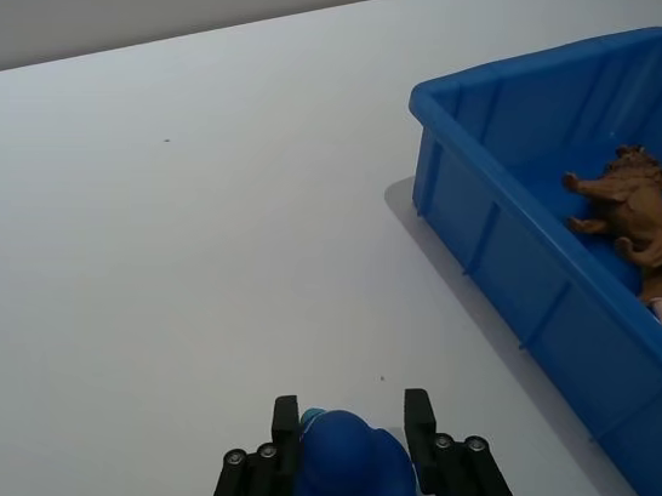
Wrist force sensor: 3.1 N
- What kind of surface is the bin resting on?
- A plain white, flat surface.
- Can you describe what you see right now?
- I see a white surface with a blue plastic bin on the right holding a brown animal figure, and a rounded blue object between my black gripper fingers at the bottom.
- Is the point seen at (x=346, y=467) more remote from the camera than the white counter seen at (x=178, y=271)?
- No.
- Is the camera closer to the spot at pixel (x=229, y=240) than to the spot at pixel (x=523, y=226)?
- No.
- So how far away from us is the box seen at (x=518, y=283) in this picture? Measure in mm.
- About 208 millimetres from the camera.
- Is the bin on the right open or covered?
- It is open at the top, with no lid on it.
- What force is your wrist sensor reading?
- 3.1 N
